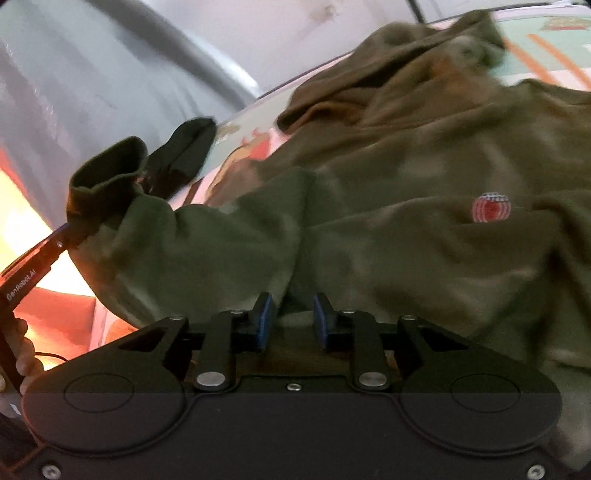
I'd like the distance from the camera to the surface at (x=363, y=157). (in centimetres) Just the number.
22.6
The surface at (x=99, y=319) — depth? (in centimetres) Just the number.
47.7
How far back from the lens is the surface at (x=378, y=75)? (in centimetres) Just the number.
26.6
Give me the range from the camera to the surface at (x=243, y=3). (in centimetres) Just the number.
89.8
what depth is the surface at (x=95, y=91) at
(in centimetres) Just the number.
67.5
